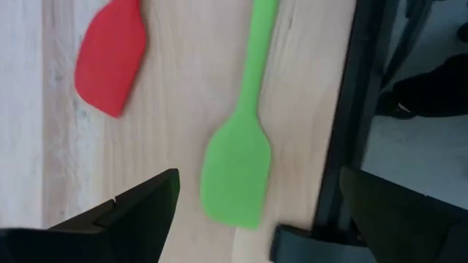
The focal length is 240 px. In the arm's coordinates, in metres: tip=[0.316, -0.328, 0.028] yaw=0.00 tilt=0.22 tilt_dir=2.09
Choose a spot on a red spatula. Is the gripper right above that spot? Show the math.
Red spatula: pixel (110, 59)
Going straight down, the gripper lands at: (258, 164)
Gap right in the image ≈ -0.085 m
Gap up in the image ≈ 0.057 m
Image right, in the arm's axes = (cos(yaw), sin(yaw)) = (cos(0.00), sin(0.00)) = (1.000, 0.000)
Image up, in the arm's axes = (-sin(yaw), cos(yaw)) = (0.000, 1.000)
Move = gap right · image right + gap up · image up = -0.085 · (1.000, 0.000) + 0.057 · (0.000, 1.000) = (-0.085, 0.057) m
Goal = tip + move = (0.316, -0.328) + (-0.085, 0.057) = (0.231, -0.271) m
Length of the move = √((-0.085)² + 0.057²) = 0.102 m
Lined up (within 0.02 m)? 0.102 ≥ 0.02, so no
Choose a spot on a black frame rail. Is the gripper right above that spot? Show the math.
Black frame rail: pixel (351, 109)
Going straight down, the gripper lands at: (258, 164)
Gap right in the image ≈ 0.045 m
Gap up in the image ≈ 0.029 m
Image right, in the arm's axes = (cos(yaw), sin(yaw)) = (cos(0.00), sin(0.00)) = (1.000, 0.000)
Image up, in the arm's axes = (-sin(yaw), cos(yaw)) = (0.000, 1.000)
Move = gap right · image right + gap up · image up = 0.045 · (1.000, 0.000) + 0.029 · (0.000, 1.000) = (0.045, 0.029) m
Goal = tip + move = (0.316, -0.328) + (0.045, 0.029) = (0.361, -0.299) m
Length of the move = √(0.045² + 0.029²) = 0.054 m
Lined up (within 0.02 m)? 0.054 ≥ 0.02, so no
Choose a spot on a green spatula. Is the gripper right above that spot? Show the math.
Green spatula: pixel (235, 168)
Going straight down, the gripper lands at: (258, 164)
Gap right in the image ≈ -0.012 m
Gap up in the image ≈ -0.003 m
Image right, in the arm's axes = (cos(yaw), sin(yaw)) = (cos(0.00), sin(0.00)) = (1.000, 0.000)
Image up, in the arm's axes = (-sin(yaw), cos(yaw)) = (0.000, 1.000)
Move = gap right · image right + gap up · image up = -0.012 · (1.000, 0.000) + (-0.003) · (0.000, 1.000) = (-0.012, -0.003) m
Goal = tip + move = (0.316, -0.328) + (-0.012, -0.003) = (0.304, -0.331) m
Length of the move = √((-0.012)² + (-0.003)²) = 0.012 m
Lined up (within 0.02 m)? 0.012 < 0.02, so yes
